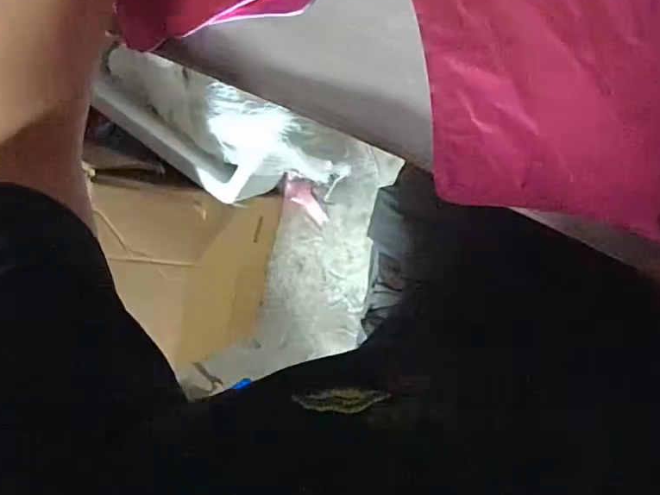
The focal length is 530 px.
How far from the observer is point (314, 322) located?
3.828 feet

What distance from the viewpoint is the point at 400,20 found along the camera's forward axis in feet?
1.03

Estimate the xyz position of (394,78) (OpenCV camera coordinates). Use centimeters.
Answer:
(4.0, -10.6, 32.0)

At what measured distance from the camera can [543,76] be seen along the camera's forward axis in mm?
291

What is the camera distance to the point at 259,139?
68.8 centimetres

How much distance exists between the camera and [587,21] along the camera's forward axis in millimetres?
279

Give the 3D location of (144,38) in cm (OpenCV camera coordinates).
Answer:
(-14.6, -15.7, 36.9)

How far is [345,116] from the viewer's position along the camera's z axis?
0.33 m

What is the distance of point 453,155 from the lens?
0.32m

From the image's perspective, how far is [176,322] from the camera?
0.75 meters

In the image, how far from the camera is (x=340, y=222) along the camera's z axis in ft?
3.74
